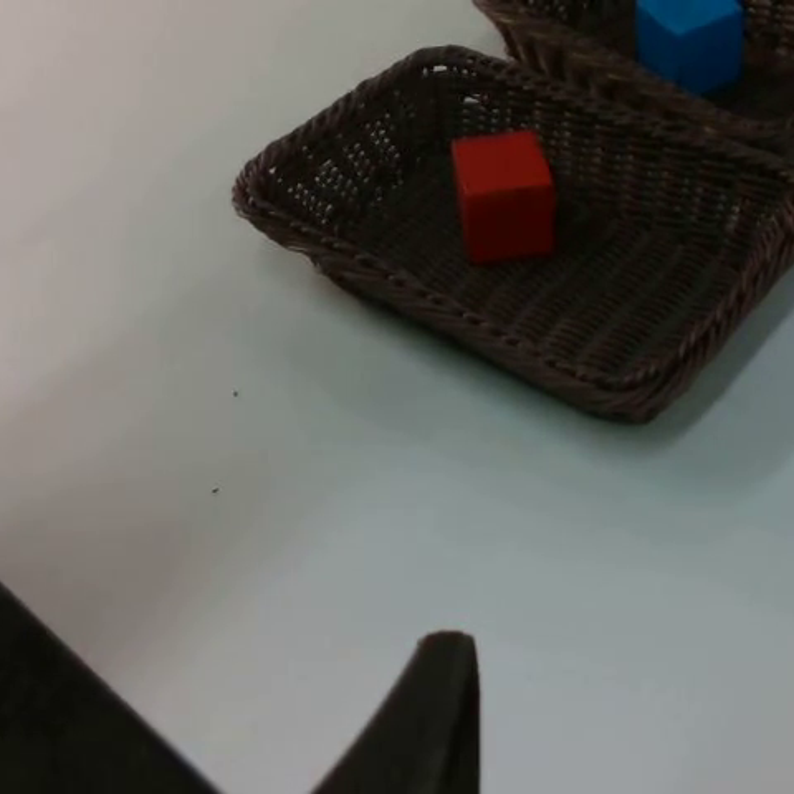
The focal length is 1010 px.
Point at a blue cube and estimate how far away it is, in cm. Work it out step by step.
Position in the image: (688, 37)
Endpoints: (636, 47), (741, 47)
Apparent size = 741 - 636 = 105 px
Actual size ≈ 6.8 cm
Distance = focal length * actual size / apparent size = 1010 * 6.8 / 105 = 65.4 cm
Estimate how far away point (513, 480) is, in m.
0.49
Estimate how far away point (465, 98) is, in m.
0.64
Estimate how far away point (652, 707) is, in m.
0.41
